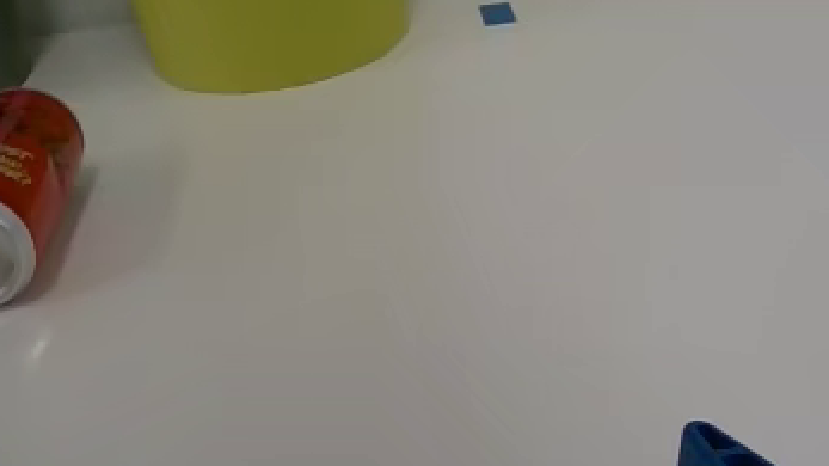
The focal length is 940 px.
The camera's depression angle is 32 degrees.
